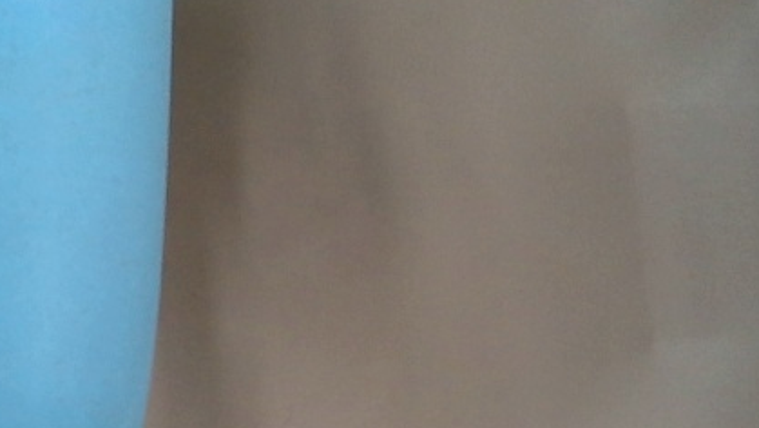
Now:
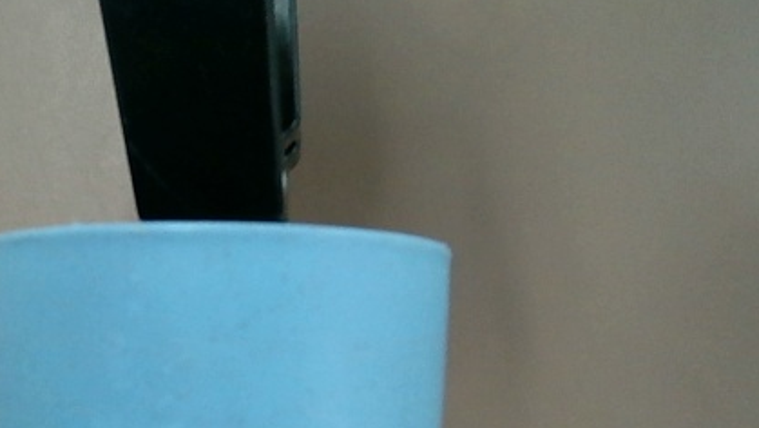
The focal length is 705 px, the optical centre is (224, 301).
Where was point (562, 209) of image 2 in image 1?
[432, 94]
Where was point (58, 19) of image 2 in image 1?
out of view
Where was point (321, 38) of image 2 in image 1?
out of view
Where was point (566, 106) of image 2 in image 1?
out of view
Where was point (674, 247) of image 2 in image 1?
[534, 129]
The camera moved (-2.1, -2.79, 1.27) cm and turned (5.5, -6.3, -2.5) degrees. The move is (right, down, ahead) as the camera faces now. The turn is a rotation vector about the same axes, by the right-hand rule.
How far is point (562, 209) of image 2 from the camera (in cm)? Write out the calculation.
Match in image 1: (432, 94)
Lens distortion: small
With the camera's turn undone = (432, 94) rotated by (-5.5, 6.3, 2.5) degrees = (521, 170)
Disparity in x = 521 - 562 = -41 px
Pixels from centre = 521 - 224 = 297 px
Depth = (focal length * move right - pixels from centre * move ahead) / disparity = (705 * (-2.1) - 297 * 1.27) / (-41) = (-1480.5 - 377.19) / (-41) = -1857.69 / (-41) = 45.3 cm
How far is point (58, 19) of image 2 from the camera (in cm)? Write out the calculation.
Match in image 1: out of view, so can't triangulate
Depth by eye ≈ 45.2 cm
